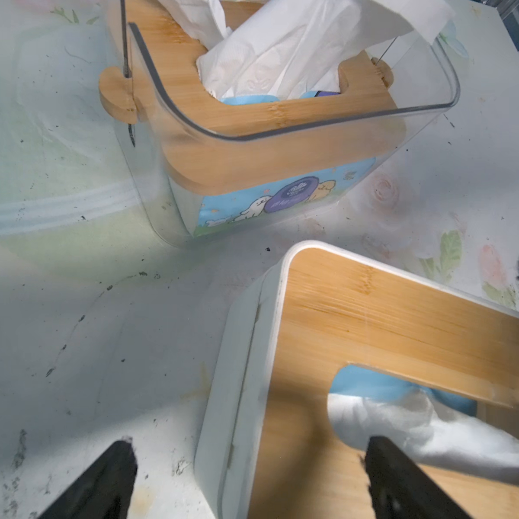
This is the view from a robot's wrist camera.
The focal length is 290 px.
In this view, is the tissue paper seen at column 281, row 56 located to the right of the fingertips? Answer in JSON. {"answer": true}
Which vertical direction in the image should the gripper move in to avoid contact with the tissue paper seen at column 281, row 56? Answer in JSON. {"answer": "down"}
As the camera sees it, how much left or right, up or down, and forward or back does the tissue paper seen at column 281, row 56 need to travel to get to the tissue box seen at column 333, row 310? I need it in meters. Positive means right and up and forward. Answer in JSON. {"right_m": 0.019, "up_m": -0.114, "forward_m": -0.024}
